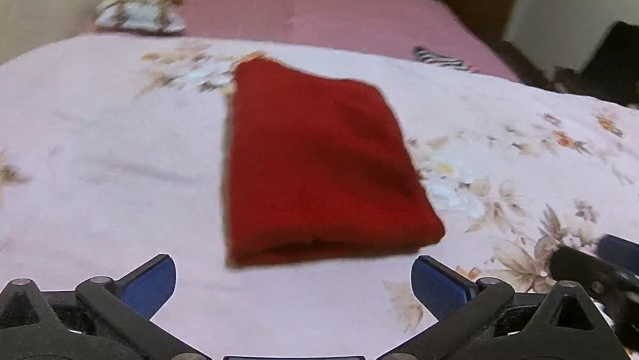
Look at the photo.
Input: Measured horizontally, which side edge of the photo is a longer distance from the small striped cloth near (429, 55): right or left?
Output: Left.
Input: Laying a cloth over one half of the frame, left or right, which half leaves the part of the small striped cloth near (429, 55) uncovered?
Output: Left.
